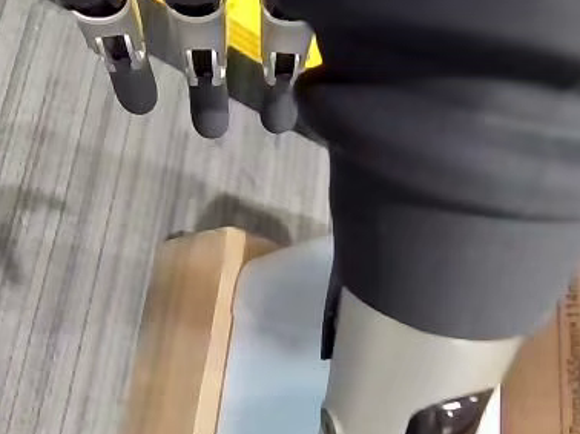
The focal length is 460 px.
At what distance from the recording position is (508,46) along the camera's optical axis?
50mm

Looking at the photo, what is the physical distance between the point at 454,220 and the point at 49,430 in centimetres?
62.2

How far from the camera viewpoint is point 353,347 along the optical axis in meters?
0.100

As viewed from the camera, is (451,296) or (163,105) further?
(163,105)

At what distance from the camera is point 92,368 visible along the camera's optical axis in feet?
1.942

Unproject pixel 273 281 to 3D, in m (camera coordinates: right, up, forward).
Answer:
(-0.018, -0.072, 0.529)

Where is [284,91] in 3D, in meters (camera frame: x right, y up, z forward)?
(-0.002, 0.045, 0.164)

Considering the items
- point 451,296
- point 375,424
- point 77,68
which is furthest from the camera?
point 77,68

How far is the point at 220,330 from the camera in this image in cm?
56.6

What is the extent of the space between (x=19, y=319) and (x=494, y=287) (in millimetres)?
595

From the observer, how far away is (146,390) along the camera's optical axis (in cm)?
62.8

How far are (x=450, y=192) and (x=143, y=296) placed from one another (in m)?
0.630

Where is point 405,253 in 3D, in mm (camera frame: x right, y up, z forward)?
(18, -6, 74)

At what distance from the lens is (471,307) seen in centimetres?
8.0

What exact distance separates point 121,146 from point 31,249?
17.6cm

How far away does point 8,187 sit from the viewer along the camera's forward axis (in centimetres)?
55.9

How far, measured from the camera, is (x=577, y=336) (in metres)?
0.262

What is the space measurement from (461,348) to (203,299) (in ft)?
1.760

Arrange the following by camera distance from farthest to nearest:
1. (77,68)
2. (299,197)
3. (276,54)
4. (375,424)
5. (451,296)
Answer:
1. (299,197)
2. (77,68)
3. (276,54)
4. (375,424)
5. (451,296)

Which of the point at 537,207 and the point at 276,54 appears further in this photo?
the point at 276,54

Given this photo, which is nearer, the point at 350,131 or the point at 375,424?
the point at 350,131

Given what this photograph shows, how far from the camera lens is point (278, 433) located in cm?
46.3

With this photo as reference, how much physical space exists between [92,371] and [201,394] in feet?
0.473
